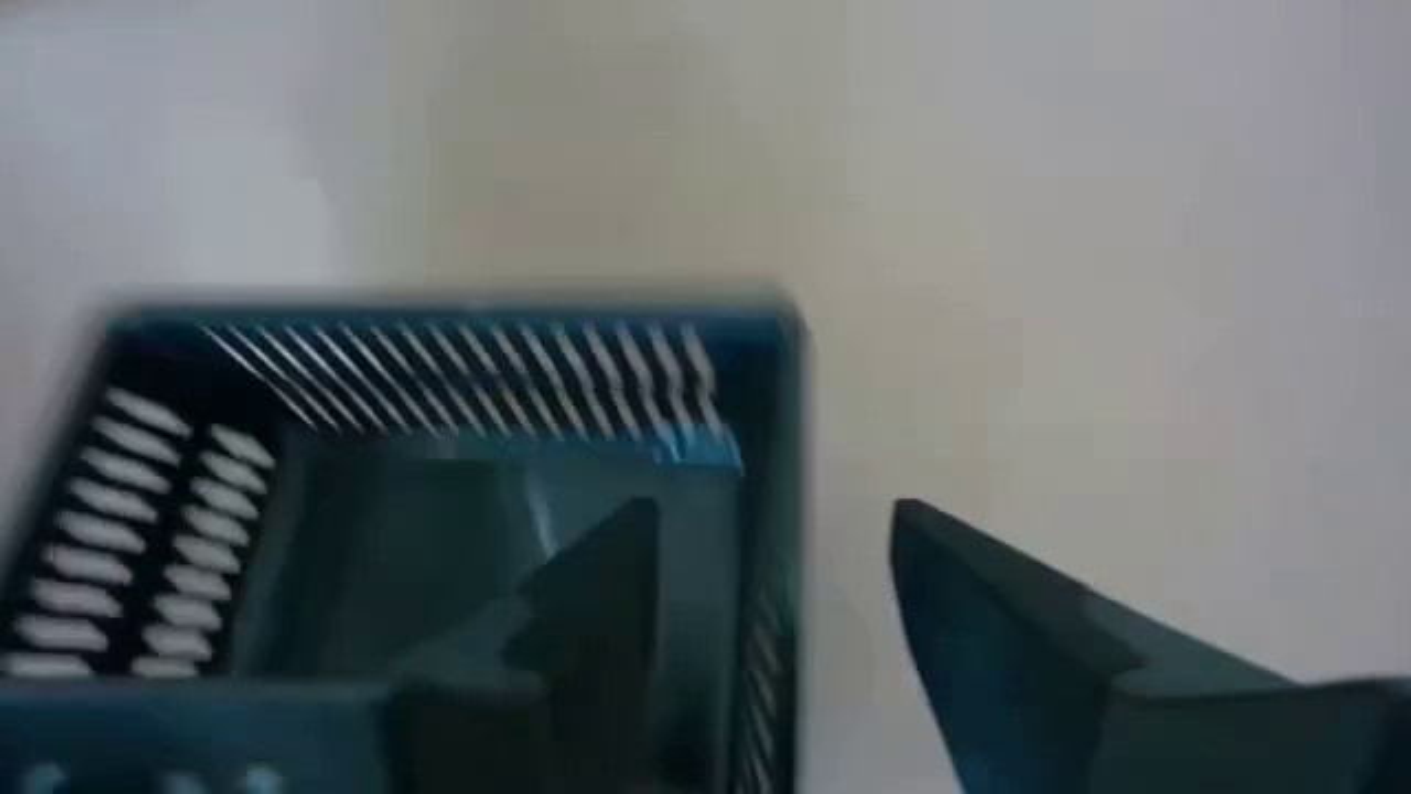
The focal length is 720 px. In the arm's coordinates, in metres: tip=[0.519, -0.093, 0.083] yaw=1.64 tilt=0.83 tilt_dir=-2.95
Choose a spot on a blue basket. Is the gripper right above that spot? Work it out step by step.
Blue basket: pixel (331, 470)
Where the gripper would land: (791, 589)
Offset right in the picture ≈ -0.098 m
Offset up in the picture ≈ 0.026 m
Picture right, in the arm's axes = (cos(yaw), sin(yaw)) = (cos(1.64), sin(1.64)) = (-0.069, 0.998)
Picture up, in the arm's axes = (-sin(yaw), cos(yaw)) = (-0.998, -0.069)
Move = offset right · picture right + offset up · picture up = -0.098 · (-0.069, 0.998) + 0.026 · (-0.998, -0.069) = (-0.019, -0.100) m
Goal = tip + move = (0.519, -0.093) + (-0.019, -0.100) = (0.500, -0.193) m
Length of the move = √((-0.019)² + (-0.100)²) = 0.102 m
Lined up (within 0.02 m)? 0.102 ≥ 0.02, so no
